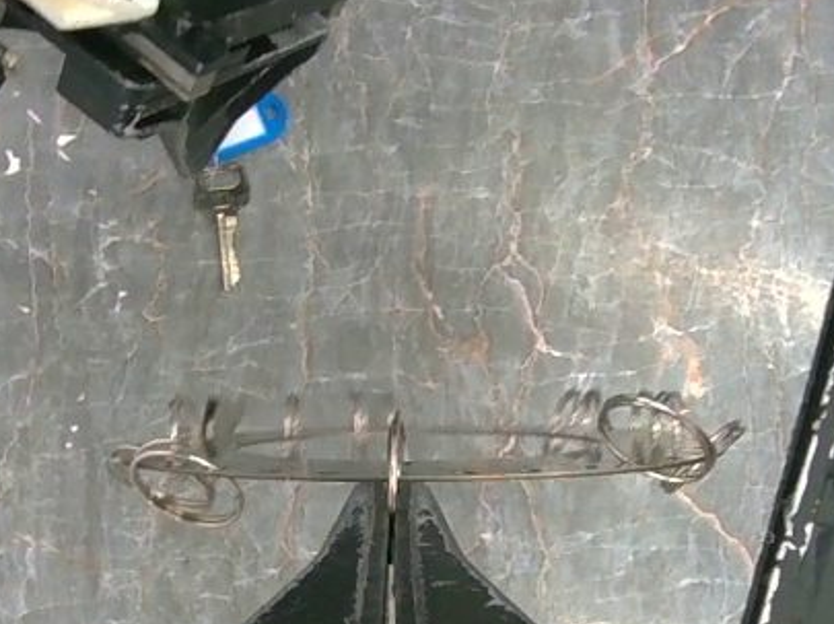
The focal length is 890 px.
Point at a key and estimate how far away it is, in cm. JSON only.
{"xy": [223, 202], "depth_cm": 37.7}
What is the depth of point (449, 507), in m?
0.37
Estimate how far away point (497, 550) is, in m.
0.37
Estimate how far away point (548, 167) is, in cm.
37.3
